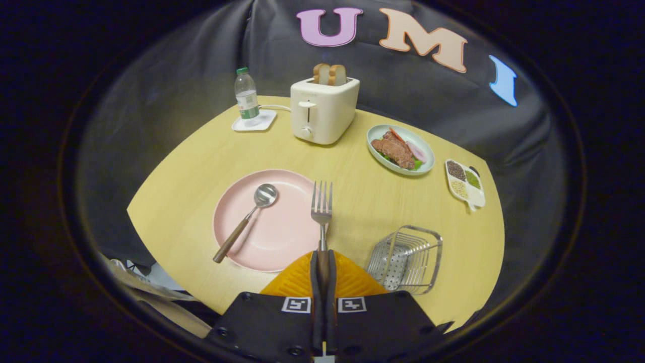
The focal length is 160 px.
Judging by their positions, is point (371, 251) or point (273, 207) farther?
point (273, 207)

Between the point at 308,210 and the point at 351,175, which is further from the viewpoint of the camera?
the point at 351,175

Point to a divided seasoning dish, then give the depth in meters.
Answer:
(466, 184), 0.348 meters

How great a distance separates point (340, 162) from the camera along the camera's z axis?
1.287 feet

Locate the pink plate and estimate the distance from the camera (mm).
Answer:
(282, 242), 268 mm

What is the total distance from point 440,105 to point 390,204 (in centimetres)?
52.2

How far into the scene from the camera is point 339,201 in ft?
1.081

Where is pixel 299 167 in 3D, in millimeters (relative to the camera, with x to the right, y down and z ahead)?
(-61, -56, 379)

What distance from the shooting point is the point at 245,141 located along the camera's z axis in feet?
1.416

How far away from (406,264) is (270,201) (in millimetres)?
296

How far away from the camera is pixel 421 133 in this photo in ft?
1.645

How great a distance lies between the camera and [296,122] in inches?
15.09

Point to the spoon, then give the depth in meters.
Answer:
(249,214), 0.271 meters

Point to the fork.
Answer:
(321,204)

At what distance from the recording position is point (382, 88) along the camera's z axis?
50.3cm

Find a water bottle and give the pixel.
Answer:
(247, 98)

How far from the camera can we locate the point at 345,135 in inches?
17.95

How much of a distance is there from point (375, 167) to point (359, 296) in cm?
35.4

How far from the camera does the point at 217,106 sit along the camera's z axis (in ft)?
2.193

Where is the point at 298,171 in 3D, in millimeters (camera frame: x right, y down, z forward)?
(-63, -44, 371)

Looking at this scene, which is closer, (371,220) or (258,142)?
(371,220)

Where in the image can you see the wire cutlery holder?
(405, 259)

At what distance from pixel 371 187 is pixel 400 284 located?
239 millimetres
